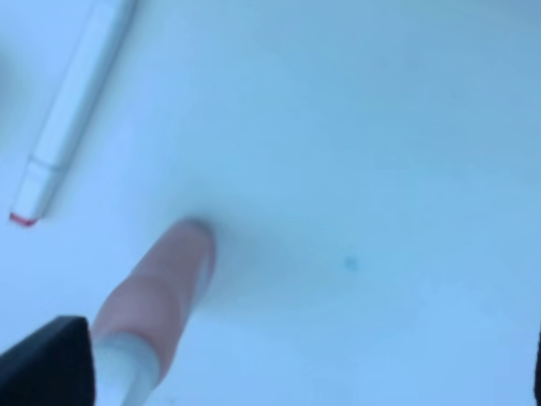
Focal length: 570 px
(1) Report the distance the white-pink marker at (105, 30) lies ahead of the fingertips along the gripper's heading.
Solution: 17.8 cm
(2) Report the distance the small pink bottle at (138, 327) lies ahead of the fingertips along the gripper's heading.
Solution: 7.6 cm
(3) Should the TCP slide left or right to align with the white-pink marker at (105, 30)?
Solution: left
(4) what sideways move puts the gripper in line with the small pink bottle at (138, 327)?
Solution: left 6.0 cm
